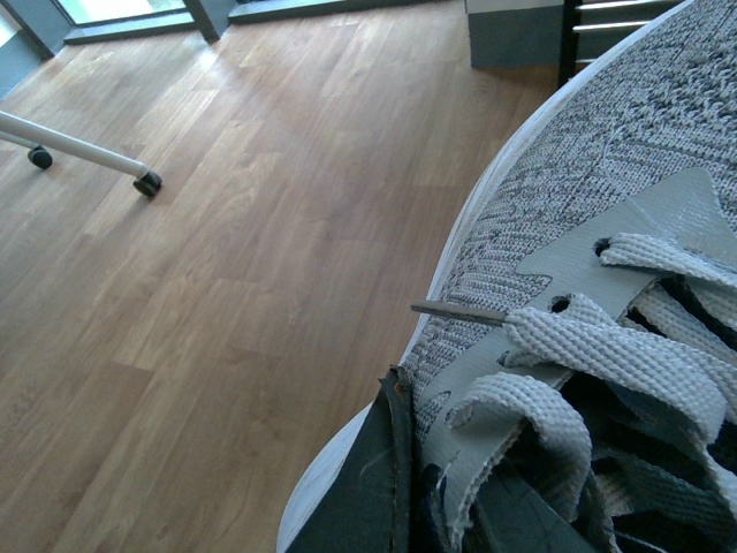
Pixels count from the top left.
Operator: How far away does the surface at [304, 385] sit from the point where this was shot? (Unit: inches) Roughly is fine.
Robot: 25in
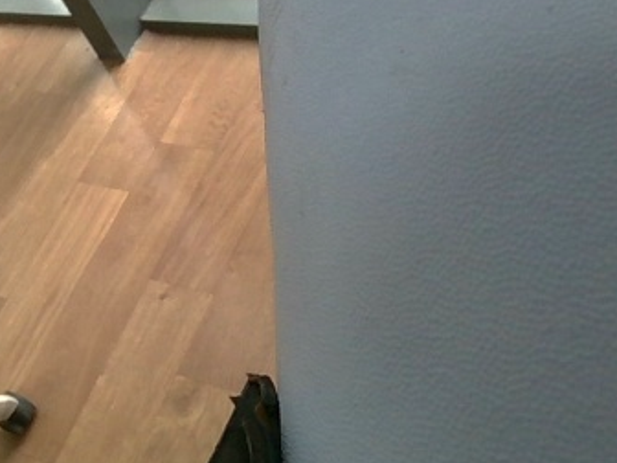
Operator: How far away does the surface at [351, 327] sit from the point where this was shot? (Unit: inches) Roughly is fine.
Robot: 3in
